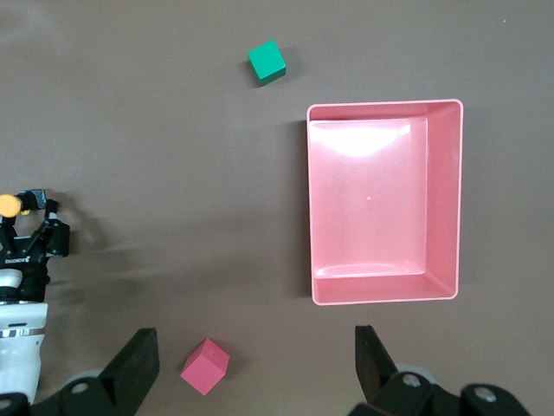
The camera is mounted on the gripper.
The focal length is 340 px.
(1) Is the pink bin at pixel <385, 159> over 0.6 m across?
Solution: no
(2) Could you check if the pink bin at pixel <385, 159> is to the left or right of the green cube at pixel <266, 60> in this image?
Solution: right
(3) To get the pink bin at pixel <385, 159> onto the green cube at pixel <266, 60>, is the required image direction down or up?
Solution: up
